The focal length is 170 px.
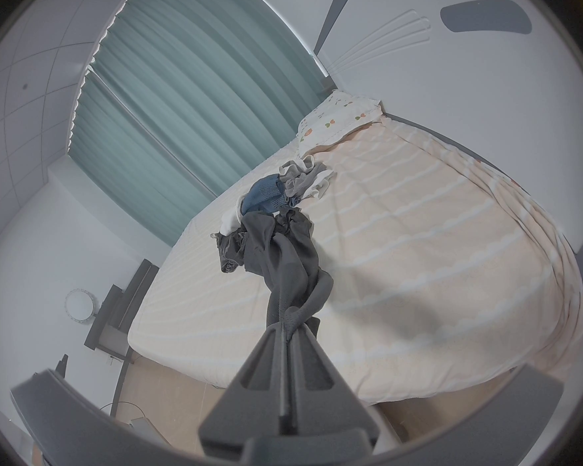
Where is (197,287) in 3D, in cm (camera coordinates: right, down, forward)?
(-37.8, 22.0, 61.5)

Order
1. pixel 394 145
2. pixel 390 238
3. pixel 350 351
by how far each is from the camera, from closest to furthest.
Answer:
pixel 350 351 → pixel 390 238 → pixel 394 145

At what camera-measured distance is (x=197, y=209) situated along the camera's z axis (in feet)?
7.02

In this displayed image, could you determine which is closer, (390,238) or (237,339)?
(390,238)

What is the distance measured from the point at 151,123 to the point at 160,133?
0.489 ft

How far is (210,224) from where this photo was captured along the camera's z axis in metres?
1.09

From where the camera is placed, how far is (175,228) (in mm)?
2395

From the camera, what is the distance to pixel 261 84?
119.9 cm

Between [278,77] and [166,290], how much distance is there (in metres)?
1.84

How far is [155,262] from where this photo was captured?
2364mm

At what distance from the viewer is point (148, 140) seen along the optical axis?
1.43 m

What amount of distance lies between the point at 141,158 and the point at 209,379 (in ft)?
8.00

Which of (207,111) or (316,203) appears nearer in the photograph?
(316,203)

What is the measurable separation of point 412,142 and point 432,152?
0.09 metres

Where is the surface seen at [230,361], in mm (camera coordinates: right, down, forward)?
(-128, 276, 299)

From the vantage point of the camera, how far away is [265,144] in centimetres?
157.3

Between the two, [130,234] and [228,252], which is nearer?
[228,252]

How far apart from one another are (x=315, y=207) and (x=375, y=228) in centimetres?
20.1

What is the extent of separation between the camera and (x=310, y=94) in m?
1.28

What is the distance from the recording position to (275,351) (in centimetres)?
6.6

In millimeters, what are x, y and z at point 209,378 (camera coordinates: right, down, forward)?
(-201, 368, 320)

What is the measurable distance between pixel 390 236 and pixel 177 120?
2051 mm

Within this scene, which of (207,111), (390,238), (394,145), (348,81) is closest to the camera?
(390,238)
